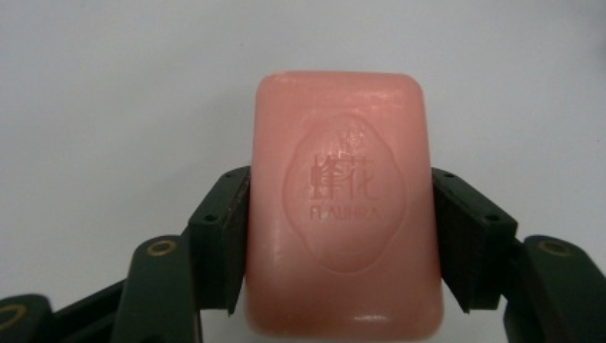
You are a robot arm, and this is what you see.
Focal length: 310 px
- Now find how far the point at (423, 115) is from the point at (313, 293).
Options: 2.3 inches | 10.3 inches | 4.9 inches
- 2.3 inches
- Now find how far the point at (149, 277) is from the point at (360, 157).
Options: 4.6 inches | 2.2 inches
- 2.2 inches
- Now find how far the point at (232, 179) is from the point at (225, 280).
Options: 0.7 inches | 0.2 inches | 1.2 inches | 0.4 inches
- 1.2 inches
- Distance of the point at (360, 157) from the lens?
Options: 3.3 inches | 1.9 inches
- 3.3 inches
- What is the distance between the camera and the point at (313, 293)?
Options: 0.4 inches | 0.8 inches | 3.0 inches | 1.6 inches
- 3.0 inches
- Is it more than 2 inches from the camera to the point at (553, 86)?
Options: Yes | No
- Yes
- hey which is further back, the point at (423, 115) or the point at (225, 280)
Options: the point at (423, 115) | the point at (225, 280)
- the point at (423, 115)
